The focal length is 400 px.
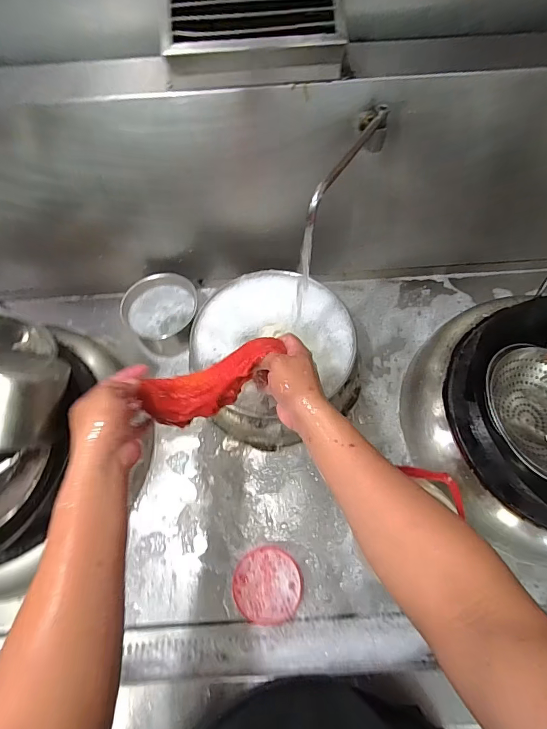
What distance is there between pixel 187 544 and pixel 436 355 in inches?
25.06

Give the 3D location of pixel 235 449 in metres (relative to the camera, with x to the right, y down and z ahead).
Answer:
(-0.083, 0.186, 0.867)

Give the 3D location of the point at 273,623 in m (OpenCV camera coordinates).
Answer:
(0.000, 0.460, 0.705)

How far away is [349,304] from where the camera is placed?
1013 mm

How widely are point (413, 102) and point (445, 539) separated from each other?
67.2cm

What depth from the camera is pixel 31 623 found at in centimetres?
33.7

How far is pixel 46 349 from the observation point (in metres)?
0.737

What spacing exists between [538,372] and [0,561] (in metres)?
1.043

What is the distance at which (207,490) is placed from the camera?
831mm

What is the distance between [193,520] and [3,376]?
43.6 cm

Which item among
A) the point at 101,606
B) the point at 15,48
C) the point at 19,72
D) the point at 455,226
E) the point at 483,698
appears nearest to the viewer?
the point at 483,698

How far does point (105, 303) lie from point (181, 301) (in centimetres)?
26.0

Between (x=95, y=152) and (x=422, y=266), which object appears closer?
(x=95, y=152)

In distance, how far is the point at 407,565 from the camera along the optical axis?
14.85 inches

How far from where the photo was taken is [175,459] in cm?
85.8

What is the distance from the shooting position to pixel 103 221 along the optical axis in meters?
0.887

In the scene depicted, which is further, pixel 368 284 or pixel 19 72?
pixel 368 284

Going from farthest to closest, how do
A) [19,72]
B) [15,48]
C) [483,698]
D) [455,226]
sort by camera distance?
[455,226]
[15,48]
[19,72]
[483,698]

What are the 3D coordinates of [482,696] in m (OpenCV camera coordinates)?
(0.151, 0.239, 0.286)

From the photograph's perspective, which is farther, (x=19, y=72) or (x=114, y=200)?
(x=114, y=200)

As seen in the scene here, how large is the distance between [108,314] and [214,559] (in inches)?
25.95

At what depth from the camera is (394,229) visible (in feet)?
2.939

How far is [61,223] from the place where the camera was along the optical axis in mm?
876
